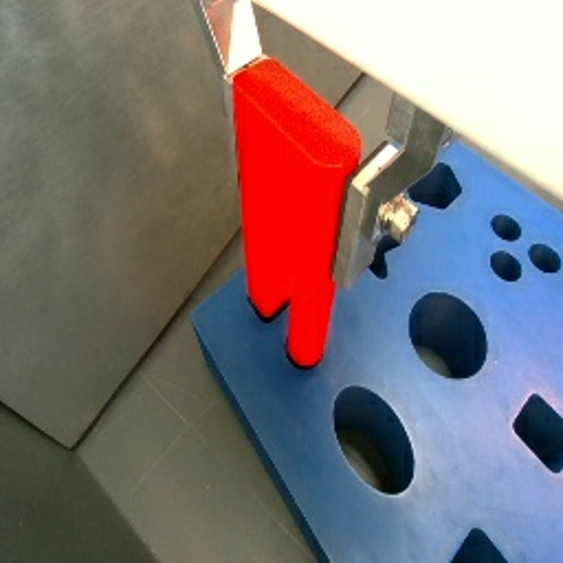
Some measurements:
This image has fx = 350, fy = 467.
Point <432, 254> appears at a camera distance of 22.3 cm.
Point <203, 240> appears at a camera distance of 28.2 cm.
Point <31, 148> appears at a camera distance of 21.6 cm.
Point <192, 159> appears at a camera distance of 27.9 cm.
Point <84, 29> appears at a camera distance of 23.6 cm.
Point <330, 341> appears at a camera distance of 19.8 cm.
